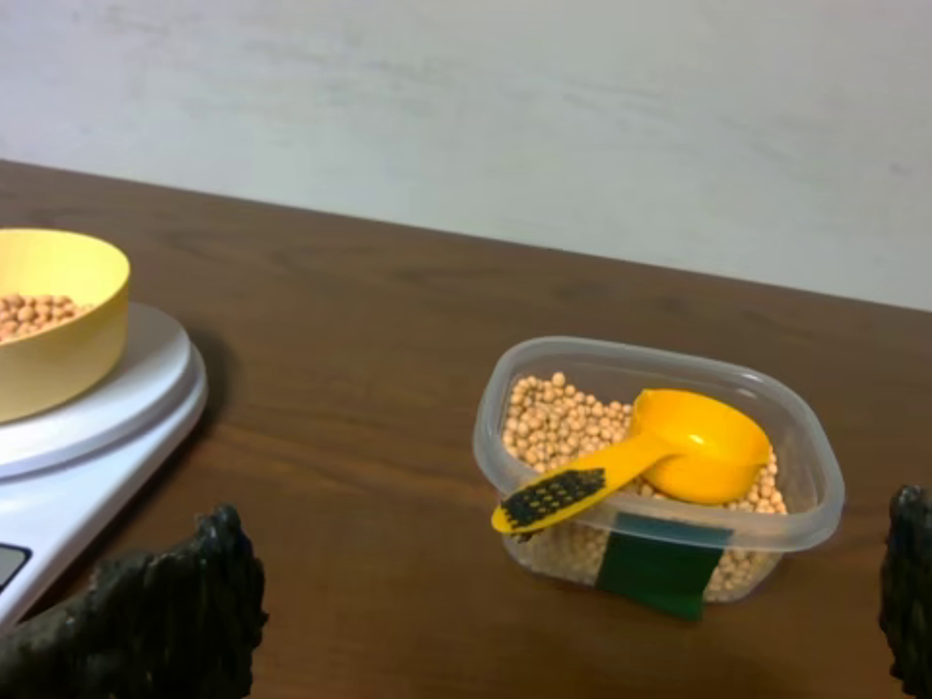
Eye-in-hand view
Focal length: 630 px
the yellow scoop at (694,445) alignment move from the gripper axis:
61 millimeters to the right; 88 millimeters down
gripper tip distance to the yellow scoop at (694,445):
201 millimeters
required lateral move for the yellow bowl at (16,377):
left
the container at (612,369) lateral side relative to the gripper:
right
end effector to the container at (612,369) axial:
226 millimeters
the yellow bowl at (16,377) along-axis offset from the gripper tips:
149 millimeters
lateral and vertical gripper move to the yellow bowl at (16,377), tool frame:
218 millimeters to the left; 44 millimeters down
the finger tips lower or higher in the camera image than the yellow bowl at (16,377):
lower
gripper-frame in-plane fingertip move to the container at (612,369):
28 millimeters to the right; 79 millimeters down
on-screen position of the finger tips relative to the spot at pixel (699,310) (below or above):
below
